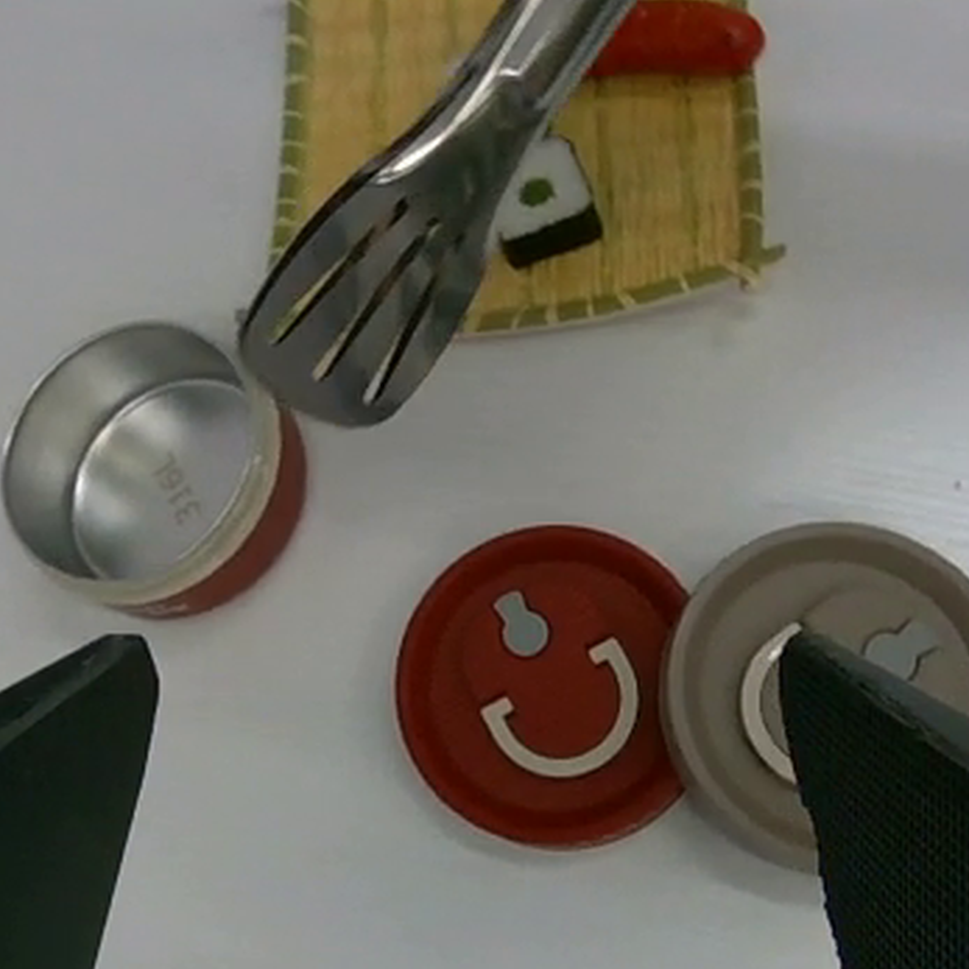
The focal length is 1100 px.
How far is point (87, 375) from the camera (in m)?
0.453
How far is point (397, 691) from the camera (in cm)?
40.1
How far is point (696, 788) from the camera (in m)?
0.350
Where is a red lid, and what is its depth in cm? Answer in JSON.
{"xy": [531, 649], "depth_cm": 39.4}
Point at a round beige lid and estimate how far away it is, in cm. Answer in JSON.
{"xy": [855, 585], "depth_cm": 36.5}
